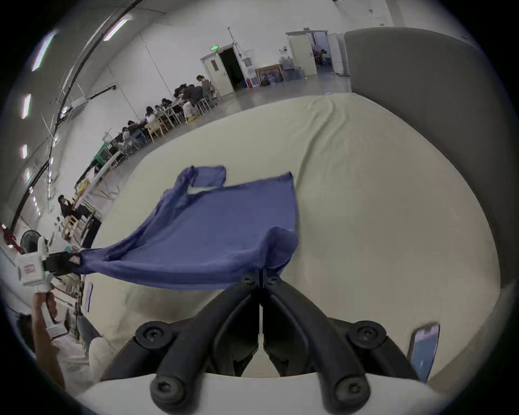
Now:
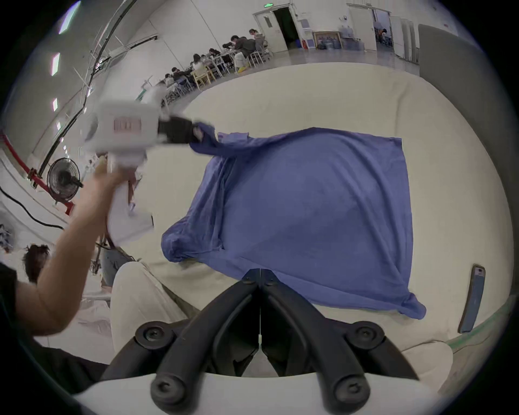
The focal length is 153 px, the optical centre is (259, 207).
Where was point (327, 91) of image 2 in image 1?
[228, 154]
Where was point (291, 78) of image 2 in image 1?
[205, 140]
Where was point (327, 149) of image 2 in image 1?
[208, 239]
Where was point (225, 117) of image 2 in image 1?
[145, 200]
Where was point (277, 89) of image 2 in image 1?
[188, 160]
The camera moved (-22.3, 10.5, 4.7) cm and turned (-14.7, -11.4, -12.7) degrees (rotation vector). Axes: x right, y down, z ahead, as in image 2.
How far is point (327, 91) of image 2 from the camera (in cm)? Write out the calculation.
Match in image 1: (228, 154)
Lens distortion: too large to triangulate
Estimated depth ≈ 46.6 cm
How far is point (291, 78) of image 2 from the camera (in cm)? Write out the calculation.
Match in image 1: (205, 140)
Lens distortion: too large to triangulate
Estimated depth ≈ 64.0 cm
